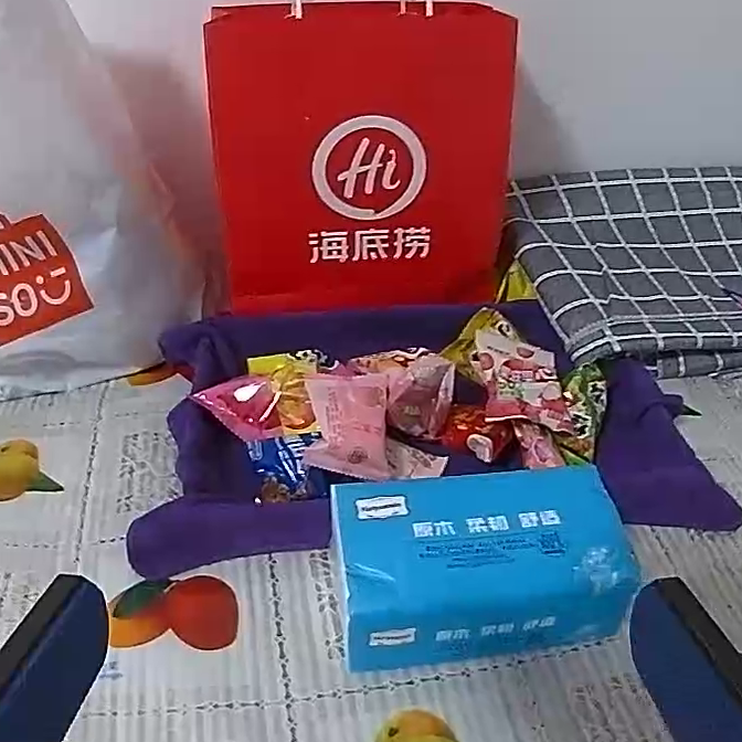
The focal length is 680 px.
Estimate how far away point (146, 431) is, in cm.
47.5
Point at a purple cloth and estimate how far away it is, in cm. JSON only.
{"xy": [654, 477], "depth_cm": 40.1}
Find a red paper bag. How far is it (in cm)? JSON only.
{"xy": [359, 124], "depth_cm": 45.5}
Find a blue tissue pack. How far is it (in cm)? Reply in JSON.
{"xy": [457, 566], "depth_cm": 32.0}
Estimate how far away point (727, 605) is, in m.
0.360
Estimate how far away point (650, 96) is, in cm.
58.9
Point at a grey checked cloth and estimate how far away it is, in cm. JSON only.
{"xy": [678, 268], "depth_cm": 57.9}
